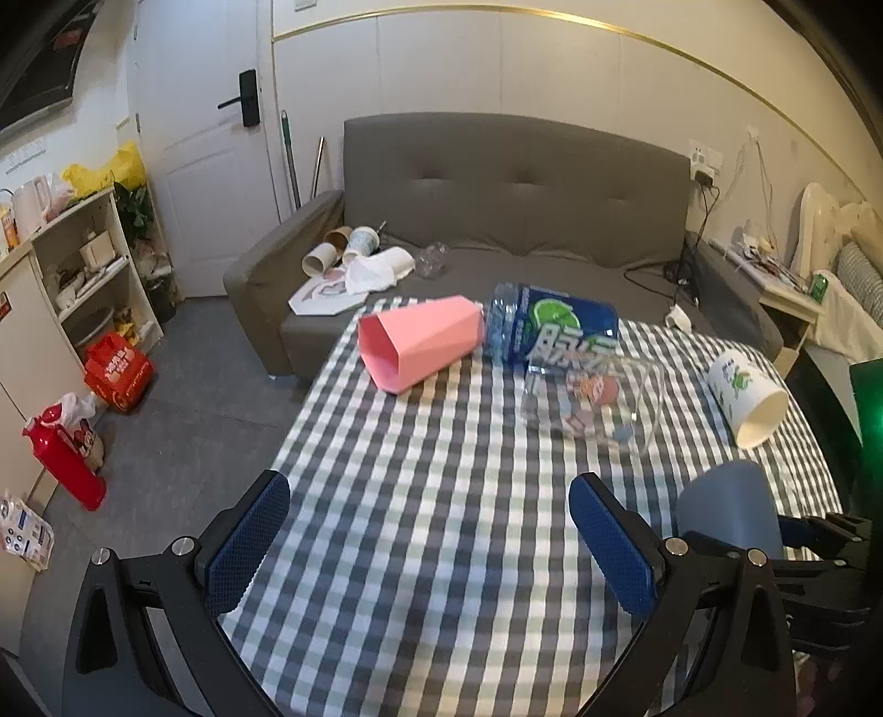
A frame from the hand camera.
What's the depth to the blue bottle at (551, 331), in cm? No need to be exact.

roughly 25 cm

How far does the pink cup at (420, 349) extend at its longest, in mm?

roughly 102 mm

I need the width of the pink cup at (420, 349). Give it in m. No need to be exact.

roughly 0.06 m

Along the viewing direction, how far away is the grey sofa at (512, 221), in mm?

roughly 920 mm

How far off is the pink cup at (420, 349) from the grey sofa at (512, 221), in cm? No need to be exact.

roughly 86 cm

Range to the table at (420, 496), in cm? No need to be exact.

roughly 20 cm

